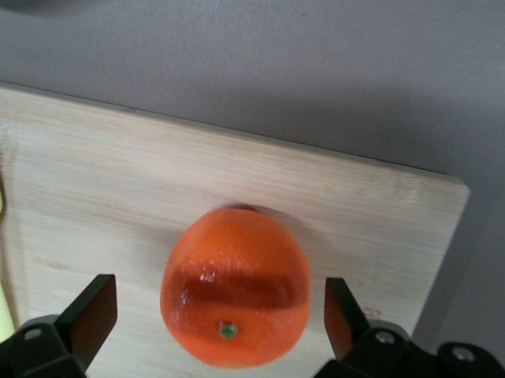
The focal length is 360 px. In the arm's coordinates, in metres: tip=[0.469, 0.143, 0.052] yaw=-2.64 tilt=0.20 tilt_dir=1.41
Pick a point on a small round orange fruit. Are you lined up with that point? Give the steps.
Small round orange fruit: at (236, 288)
Where the gripper would land: (221, 296)
Gap right in the picture ≈ 0.009 m
Gap up in the picture ≈ 0.010 m
Picture right, in the arm's axes = (cos(yaw), sin(yaw)) = (cos(-2.64), sin(-2.64)) = (-0.877, -0.481)
Picture up, in the arm's axes = (-sin(yaw), cos(yaw)) = (0.481, -0.877)
Move = gap right × picture right + gap up × picture up = 0.009 × (-0.877, -0.481) + 0.010 × (0.481, -0.877) = (-0.003, -0.013) m
New position = tip + move = (0.469, 0.143) + (-0.003, -0.013) = (0.466, 0.130) m
Length of the move = √((-0.003)² + (-0.013)²) = 0.013 m
Lined up (within 0.02 m)? 0.013 < 0.02, so yes
